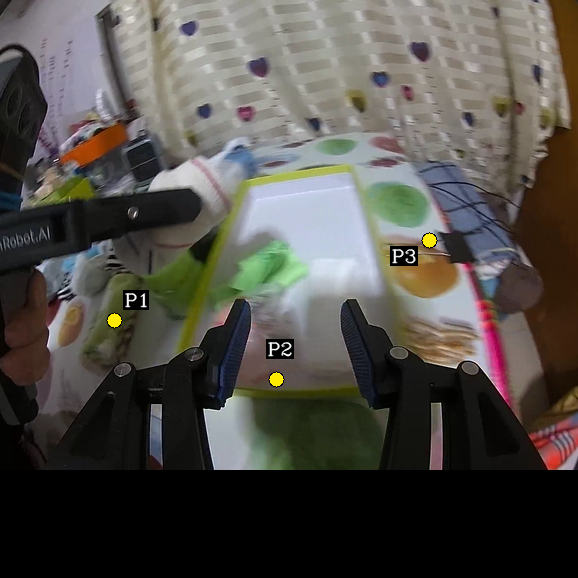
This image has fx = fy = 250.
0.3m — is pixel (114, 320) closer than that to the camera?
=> yes
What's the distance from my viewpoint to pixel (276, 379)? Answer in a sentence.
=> The depth is 0.151m.
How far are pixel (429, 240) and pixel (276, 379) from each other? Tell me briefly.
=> approx 0.199m
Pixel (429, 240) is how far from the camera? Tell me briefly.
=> Looks like 0.231m.
